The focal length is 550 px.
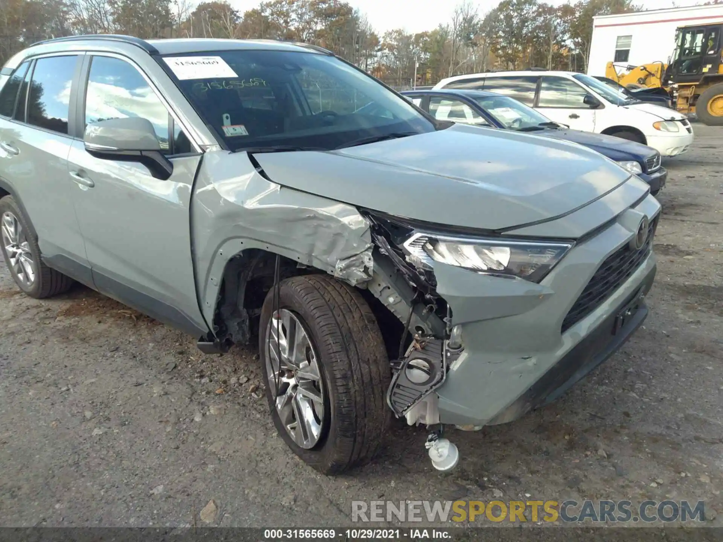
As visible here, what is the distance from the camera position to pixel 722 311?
388 cm

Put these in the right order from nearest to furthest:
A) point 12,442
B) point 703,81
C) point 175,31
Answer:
1. point 12,442
2. point 703,81
3. point 175,31

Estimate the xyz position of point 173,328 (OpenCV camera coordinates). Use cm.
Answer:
(-106, 33, 312)

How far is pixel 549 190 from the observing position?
2.14 meters

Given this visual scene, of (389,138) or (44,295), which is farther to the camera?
(44,295)

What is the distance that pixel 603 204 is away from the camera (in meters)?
2.22

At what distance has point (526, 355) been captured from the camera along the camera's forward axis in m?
1.94

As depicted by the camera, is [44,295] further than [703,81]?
No

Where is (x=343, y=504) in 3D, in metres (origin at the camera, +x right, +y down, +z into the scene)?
(-0.07, 0.96, 2.27)

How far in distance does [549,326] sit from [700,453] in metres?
1.19

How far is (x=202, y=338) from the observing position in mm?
2811

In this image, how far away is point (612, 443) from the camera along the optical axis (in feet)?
8.39

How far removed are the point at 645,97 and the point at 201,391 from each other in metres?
13.5

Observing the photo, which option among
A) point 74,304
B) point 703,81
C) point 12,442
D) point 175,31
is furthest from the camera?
point 175,31

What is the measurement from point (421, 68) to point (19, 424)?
37309 millimetres

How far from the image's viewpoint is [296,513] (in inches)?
87.7

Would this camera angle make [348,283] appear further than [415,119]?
No

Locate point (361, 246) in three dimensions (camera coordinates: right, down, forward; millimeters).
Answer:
(-1, -87, 1991)

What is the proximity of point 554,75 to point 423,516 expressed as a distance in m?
8.79

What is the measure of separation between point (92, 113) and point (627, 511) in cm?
338

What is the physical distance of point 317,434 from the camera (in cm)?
234

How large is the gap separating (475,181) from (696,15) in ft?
82.6

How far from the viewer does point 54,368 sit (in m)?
3.42
